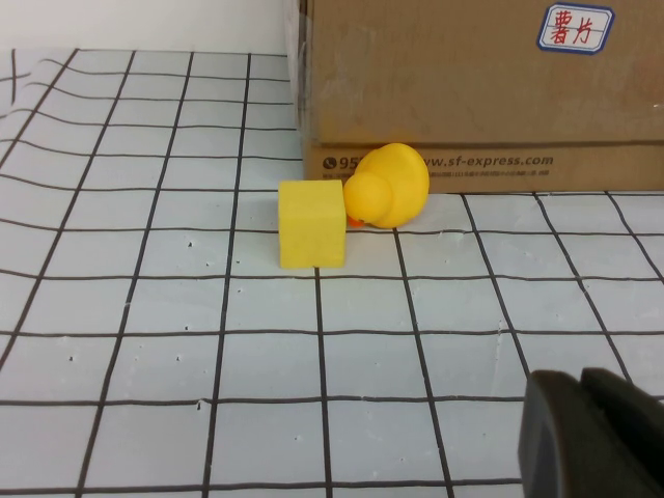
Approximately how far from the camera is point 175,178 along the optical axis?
42.5cm

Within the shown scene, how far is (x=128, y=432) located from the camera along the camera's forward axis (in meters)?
0.275

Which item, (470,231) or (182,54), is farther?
(182,54)

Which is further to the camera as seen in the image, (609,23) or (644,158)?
(644,158)

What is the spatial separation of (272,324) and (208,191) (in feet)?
0.422

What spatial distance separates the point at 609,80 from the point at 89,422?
33.0 centimetres

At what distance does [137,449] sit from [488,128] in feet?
0.870

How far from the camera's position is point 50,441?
0.271 meters

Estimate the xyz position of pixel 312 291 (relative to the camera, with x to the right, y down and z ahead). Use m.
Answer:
(-0.008, 0.019, 0.347)

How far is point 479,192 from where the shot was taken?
423 millimetres

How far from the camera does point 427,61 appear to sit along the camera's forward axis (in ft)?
1.139

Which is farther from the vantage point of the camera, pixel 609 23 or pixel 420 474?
pixel 609 23

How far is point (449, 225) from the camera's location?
396 mm

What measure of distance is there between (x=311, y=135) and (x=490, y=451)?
20.9 cm

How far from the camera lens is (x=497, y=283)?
1.170 feet

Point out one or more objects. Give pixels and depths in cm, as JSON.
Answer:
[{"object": "cube", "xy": [311, 223], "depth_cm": 34.0}, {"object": "duck", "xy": [389, 186], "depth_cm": 36.8}]

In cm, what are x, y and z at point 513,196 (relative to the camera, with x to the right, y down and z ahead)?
(12.4, -4.1, 42.2)

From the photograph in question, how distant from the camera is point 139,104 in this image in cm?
50.2
